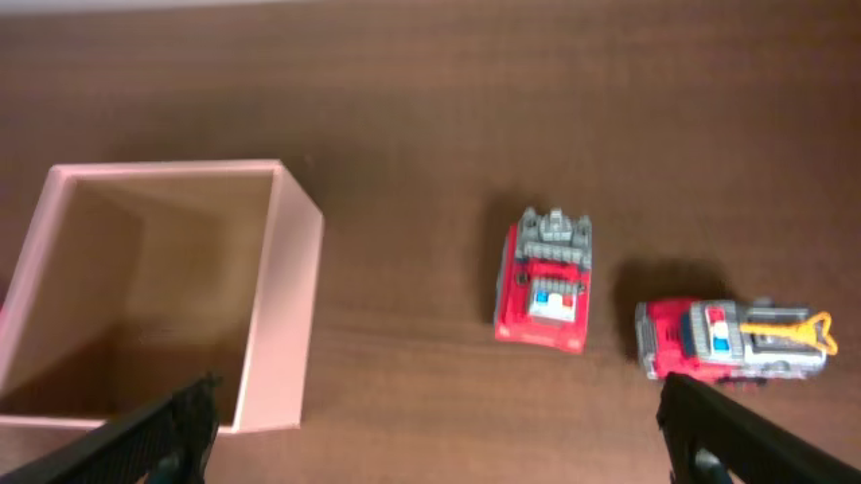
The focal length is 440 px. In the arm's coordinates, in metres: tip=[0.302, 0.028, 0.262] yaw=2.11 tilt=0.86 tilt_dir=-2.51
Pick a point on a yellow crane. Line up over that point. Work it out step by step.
Yellow crane: at (799, 331)
Where the gripper would land: (461, 427)
Gap right in the image ≈ 0.216 m
Gap up in the image ≈ 0.055 m
Image right, in the arm's axes = (cos(yaw), sin(yaw)) = (cos(2.11), sin(2.11)) = (-0.513, 0.858)
Image up, in the arm's axes = (-sin(yaw), cos(yaw)) = (-0.858, -0.513)
Move = gap right × image right + gap up × image up = 0.216 × (-0.513, 0.858) + 0.055 × (-0.858, -0.513) = (-0.158, 0.157) m
Target = tip + move = (0.302, 0.028) + (-0.158, 0.157) = (0.144, 0.185) m
Length of the move = √((-0.158)² + 0.157²) = 0.223 m
Lined up before moving (within 0.02 m)? 0.223 ≥ 0.02, so no
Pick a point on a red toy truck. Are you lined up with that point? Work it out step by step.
Red toy truck: at (545, 273)
Where the gripper would land: (461, 427)
Gap right in the image ≈ 0.064 m
Gap up in the image ≈ 0.101 m
Image right, in the arm's axes = (cos(yaw), sin(yaw)) = (cos(2.11), sin(2.11)) = (-0.513, 0.858)
Image up, in the arm's axes = (-sin(yaw), cos(yaw)) = (-0.858, -0.513)
Move = gap right × image right + gap up × image up = 0.064 × (-0.513, 0.858) + 0.101 × (-0.858, -0.513) = (-0.119, 0.003) m
Target = tip + move = (0.302, 0.028) + (-0.119, 0.003) = (0.183, 0.031) m
Length of the move = √((-0.119)² + 0.003²) = 0.119 m
Lined up (within 0.02 m)? 0.119 ≥ 0.02, so no
